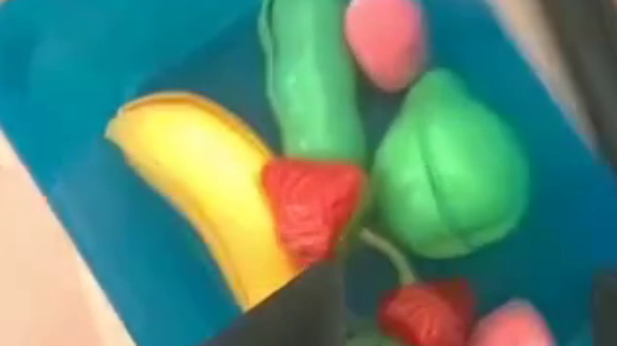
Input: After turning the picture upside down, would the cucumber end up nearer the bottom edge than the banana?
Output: yes
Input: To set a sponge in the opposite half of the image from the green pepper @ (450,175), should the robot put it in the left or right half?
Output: left
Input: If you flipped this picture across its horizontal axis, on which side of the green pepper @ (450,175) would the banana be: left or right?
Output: left
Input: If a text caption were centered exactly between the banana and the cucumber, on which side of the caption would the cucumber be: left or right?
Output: right
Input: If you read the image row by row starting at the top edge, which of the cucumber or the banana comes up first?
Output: the cucumber
